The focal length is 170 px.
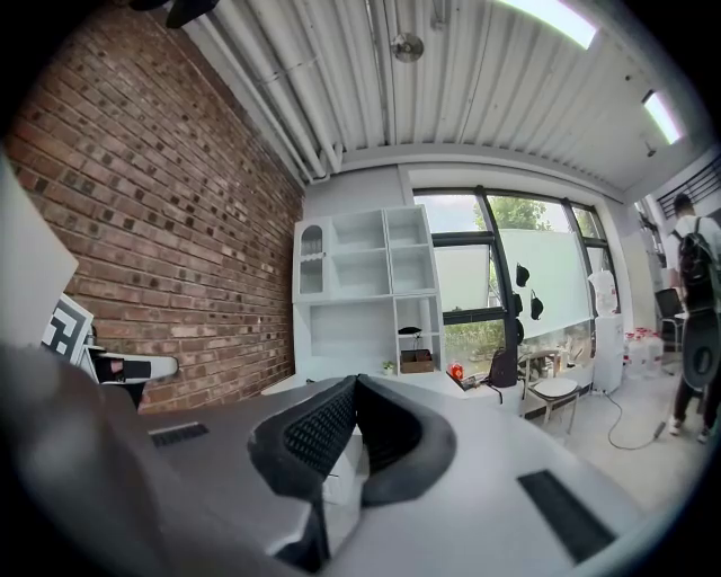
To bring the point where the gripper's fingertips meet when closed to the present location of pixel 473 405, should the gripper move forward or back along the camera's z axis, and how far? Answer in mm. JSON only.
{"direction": "back", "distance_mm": 42}

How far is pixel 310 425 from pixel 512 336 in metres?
2.05

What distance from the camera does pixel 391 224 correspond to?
4.264 feet

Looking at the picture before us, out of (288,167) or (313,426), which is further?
(288,167)

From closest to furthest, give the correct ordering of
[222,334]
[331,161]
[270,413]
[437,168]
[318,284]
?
[270,413]
[222,334]
[318,284]
[331,161]
[437,168]

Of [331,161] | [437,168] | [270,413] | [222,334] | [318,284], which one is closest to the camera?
[270,413]

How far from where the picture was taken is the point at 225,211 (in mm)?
709

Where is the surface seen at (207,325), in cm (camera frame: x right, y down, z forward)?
(-68.8, 14.9, 60.3)

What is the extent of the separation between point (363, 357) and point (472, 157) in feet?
7.40

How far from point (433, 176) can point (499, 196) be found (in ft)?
3.20

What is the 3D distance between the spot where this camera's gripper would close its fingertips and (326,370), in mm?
1197

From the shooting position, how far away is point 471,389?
126.9 centimetres

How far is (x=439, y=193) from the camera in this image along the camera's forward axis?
1.74 meters

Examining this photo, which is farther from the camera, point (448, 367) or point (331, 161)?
point (448, 367)

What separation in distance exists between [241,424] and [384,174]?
2011 mm

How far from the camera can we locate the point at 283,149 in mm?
1160

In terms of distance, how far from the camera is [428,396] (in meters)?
0.08

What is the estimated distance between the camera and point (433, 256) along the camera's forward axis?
1033 mm

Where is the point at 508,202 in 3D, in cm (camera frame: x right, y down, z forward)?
(188.2, -114.5, 161.0)

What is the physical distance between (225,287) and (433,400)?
3.192 ft

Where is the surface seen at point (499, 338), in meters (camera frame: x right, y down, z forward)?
(1.484, 0.500, 1.490)

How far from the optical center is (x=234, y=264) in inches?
31.08

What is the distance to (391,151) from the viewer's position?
1.45 metres

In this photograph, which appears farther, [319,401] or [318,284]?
[318,284]

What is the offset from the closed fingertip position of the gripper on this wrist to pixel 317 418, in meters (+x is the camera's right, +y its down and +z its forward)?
(-0.014, 0.007, -0.039)

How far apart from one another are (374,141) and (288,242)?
1.38m

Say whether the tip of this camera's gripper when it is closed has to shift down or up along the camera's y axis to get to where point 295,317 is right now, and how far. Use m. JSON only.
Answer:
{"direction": "down", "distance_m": 0.125}
